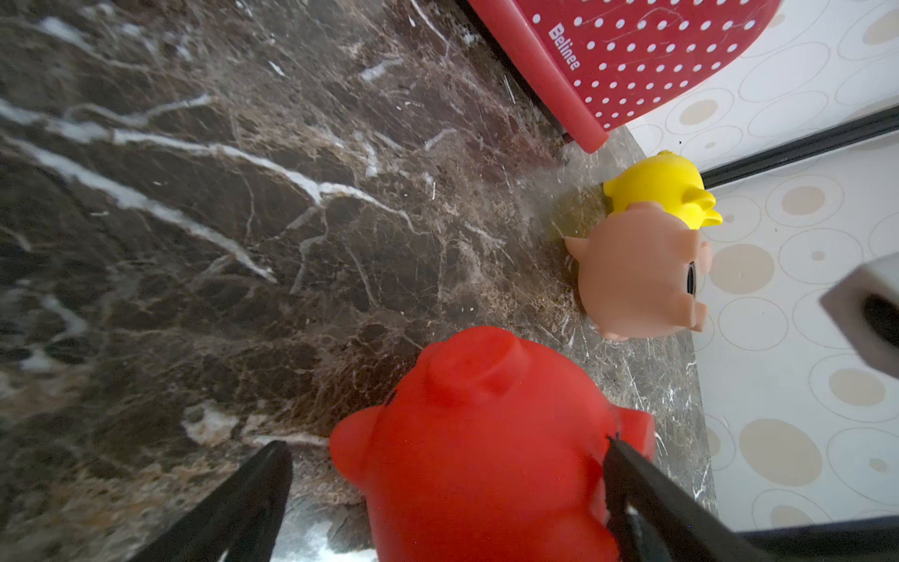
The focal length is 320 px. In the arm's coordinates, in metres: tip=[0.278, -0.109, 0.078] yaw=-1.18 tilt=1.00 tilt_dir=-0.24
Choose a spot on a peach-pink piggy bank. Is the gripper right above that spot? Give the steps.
Peach-pink piggy bank: at (632, 283)
Where the gripper would land: (445, 458)
Error right in the image ≈ 0.223 m
Error up in the image ≈ 0.095 m
Image right, in the arm's axes = (cos(yaw), sin(yaw)) = (cos(-1.18), sin(-1.18)) = (0.381, -0.925)
Image up, in the arm's axes = (-sin(yaw), cos(yaw)) = (0.925, 0.381)
Move = error right × image right + error up × image up = 0.223 × (0.381, -0.925) + 0.095 × (0.925, 0.381) = (0.173, -0.170) m
Goal = tip + move = (0.278, -0.109) + (0.173, -0.170) = (0.451, -0.279) m
Length of the move = √(0.173² + (-0.170)²) = 0.243 m
Lined up (within 0.02 m)? 0.243 ≥ 0.02, so no
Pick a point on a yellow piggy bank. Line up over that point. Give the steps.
Yellow piggy bank: at (656, 188)
Where the gripper would land: (445, 458)
Error right in the image ≈ 0.349 m
Error up in the image ≈ 0.230 m
Image right, in the arm's axes = (cos(yaw), sin(yaw)) = (cos(-1.18), sin(-1.18)) = (0.381, -0.925)
Image up, in the arm's axes = (-sin(yaw), cos(yaw)) = (0.925, 0.381)
Move = error right × image right + error up × image up = 0.349 × (0.381, -0.925) + 0.230 × (0.925, 0.381) = (0.346, -0.235) m
Goal = tip + move = (0.278, -0.109) + (0.346, -0.235) = (0.624, -0.344) m
Length of the move = √(0.346² + (-0.235)²) = 0.418 m
Lined up to begin with (within 0.02 m)? 0.418 ≥ 0.02, so no
